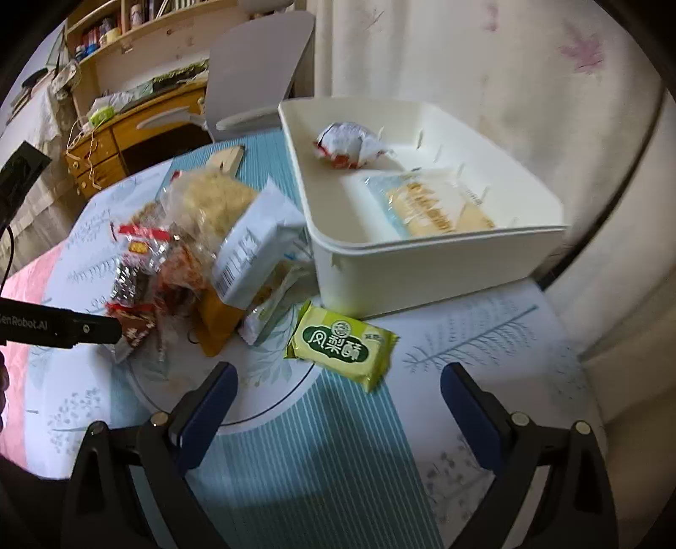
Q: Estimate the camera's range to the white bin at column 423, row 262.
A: 0.137 m
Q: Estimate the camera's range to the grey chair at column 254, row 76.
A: 0.570 m
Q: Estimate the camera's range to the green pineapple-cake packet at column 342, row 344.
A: 0.166 m
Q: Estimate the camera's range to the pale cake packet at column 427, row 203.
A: 0.243 m
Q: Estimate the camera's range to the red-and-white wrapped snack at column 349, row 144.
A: 0.289 m
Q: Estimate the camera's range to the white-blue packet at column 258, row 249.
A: 0.151 m
